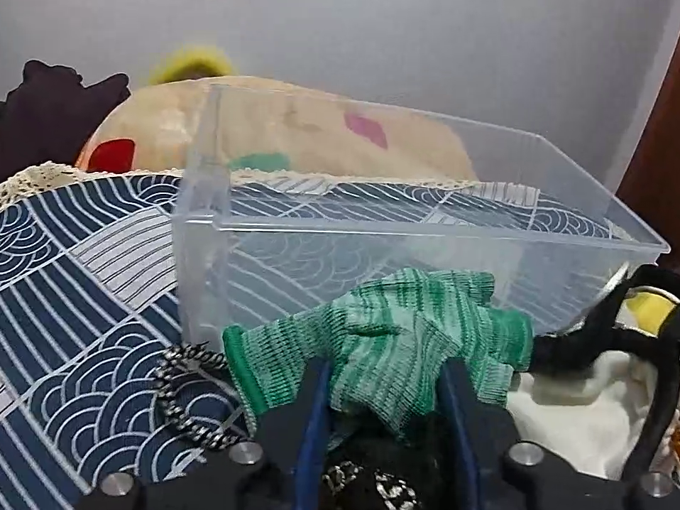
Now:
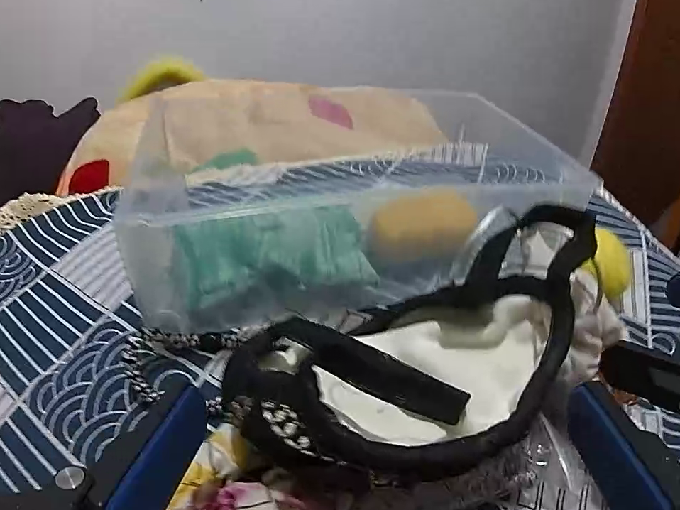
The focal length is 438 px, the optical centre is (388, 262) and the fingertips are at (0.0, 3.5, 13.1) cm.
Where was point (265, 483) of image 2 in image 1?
out of view
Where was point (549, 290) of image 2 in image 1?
[657, 351]
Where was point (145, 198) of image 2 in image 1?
[195, 192]
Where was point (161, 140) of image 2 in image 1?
[212, 132]
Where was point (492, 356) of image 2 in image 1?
[587, 414]
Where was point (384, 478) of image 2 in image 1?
out of view
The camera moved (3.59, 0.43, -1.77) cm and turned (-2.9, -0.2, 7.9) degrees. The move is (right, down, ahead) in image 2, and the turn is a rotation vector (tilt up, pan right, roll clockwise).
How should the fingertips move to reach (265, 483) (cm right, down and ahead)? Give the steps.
Same point in image 1: out of view, so can't triangulate
Depth by eye ~ 11.5 cm
Right of the camera ~ -3.7 cm
Down from the camera ~ 6.6 cm
Offset = (right, down, depth) - fingertips = (-3.7, 6.6, 11.5) - (0.0, 3.5, 13.1) = (-3.7, 3.1, -1.6) cm
Between the fingers? no
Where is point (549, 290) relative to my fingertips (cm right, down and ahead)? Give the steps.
Same point in image 1: (657, 351)
Lens distortion: too large to triangulate
Depth by eye ~ 14.1 cm
Right of the camera ~ 5.5 cm
Down from the camera ~ 1.0 cm
Offset = (right, down, depth) - fingertips = (5.5, 1.0, 14.1) - (0.0, 3.5, 13.1) = (5.5, -2.5, 1.0) cm
Between the fingers? no
